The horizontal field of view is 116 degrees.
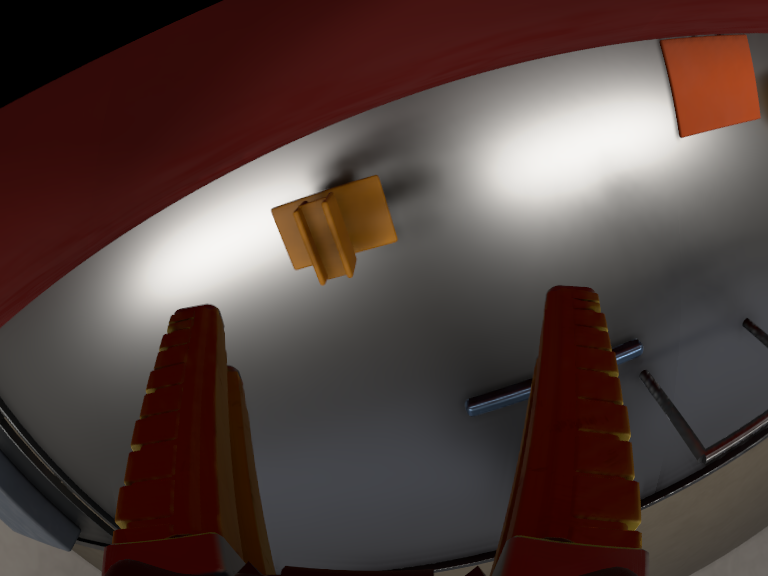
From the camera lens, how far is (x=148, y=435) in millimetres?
73

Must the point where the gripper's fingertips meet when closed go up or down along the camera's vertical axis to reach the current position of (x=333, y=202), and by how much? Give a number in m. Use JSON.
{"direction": "up", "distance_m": 0.074}

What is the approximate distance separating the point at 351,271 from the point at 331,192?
2.06 inches

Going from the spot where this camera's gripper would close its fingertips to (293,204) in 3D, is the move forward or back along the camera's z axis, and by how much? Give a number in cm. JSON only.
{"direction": "forward", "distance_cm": 10.7}

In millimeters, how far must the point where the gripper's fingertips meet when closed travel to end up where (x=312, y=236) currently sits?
107

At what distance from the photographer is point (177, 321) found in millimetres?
125

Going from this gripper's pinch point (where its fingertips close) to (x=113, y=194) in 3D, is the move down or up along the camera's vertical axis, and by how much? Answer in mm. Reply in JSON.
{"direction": "up", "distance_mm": 37}

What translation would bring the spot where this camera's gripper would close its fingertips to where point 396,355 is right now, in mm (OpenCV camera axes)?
(11, 35, 166)

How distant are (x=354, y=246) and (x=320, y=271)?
4.6 centimetres

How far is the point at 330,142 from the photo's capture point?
23.7 centimetres

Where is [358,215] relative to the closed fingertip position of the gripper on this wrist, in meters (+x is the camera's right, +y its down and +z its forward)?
(-0.017, -0.071, 0.110)

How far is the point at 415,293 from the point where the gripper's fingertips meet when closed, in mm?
144

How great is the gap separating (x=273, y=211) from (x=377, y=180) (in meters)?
0.08

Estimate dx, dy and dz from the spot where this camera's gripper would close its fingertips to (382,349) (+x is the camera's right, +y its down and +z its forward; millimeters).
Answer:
(-1, 29, 164)

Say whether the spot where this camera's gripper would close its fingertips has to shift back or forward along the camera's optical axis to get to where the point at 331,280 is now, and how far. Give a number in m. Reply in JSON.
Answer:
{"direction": "forward", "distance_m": 0.137}

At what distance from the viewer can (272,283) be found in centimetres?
28.4

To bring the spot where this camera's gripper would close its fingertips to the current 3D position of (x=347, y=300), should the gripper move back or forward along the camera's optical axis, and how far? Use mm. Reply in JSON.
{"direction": "forward", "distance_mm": 144}

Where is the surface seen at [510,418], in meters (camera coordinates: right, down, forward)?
(0.125, 0.129, 0.345)

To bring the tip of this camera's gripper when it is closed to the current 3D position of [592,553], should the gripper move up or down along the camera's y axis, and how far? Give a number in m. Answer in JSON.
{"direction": "down", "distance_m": 0.020}

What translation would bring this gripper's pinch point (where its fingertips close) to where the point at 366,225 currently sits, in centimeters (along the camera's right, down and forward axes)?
(-1.2, -6.5, 11.3)
